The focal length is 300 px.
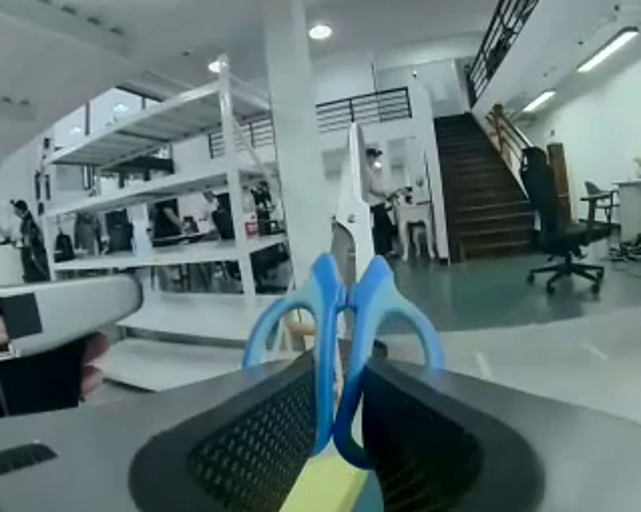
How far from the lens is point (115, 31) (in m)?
1.715

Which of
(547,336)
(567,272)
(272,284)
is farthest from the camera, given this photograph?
(272,284)

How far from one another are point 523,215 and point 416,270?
1.485 metres

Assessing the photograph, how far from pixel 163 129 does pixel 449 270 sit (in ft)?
9.025

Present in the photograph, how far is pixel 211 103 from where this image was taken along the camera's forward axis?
4.752ft

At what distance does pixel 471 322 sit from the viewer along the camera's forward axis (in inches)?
69.12

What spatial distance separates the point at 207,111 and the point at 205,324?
46.52 inches

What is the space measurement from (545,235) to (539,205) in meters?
0.221

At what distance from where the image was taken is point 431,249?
3.481 metres

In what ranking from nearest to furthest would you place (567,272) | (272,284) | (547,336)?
1. (547,336)
2. (567,272)
3. (272,284)

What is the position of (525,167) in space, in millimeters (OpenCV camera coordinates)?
(1480, -604, 1817)

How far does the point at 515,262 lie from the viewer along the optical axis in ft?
8.653

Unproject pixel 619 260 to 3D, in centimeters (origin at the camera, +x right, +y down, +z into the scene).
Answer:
(263.5, 14.1, 196.0)

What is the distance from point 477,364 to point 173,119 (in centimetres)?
228.9

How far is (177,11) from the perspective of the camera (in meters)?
1.676

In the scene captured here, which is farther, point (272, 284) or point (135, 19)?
point (272, 284)

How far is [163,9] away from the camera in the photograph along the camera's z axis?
162.1 cm

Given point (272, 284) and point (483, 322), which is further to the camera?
point (272, 284)

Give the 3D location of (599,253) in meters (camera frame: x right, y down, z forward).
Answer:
(2.654, 0.078, 2.212)

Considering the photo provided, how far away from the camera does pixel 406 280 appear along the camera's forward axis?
2.850 metres

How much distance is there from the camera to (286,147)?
1736mm

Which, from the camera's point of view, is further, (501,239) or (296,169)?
(501,239)

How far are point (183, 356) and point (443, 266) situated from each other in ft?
8.310
